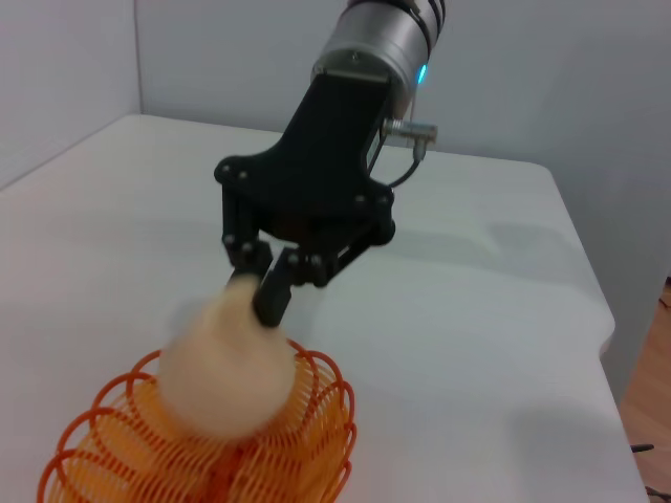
<question>Out of the spot at 548,156 and the spot at 120,187, which one is the farther away? Tell me briefly.</question>
<answer>Farther: the spot at 548,156</answer>
<question>What's the camera depth reading for the spot at 509,55? Tell me briefly.</question>
<answer>80.5 centimeters, roughly.</answer>
<question>Find the distance between the spot at 65,39 and the camera. Tell me briefly.</question>
<answer>Roughly 74.3 centimeters from the viewpoint.</answer>
<question>need distance the spot at 120,187 to the spot at 64,394
Answer in a sentence.</question>
<answer>It comes to 33.6 centimeters.</answer>
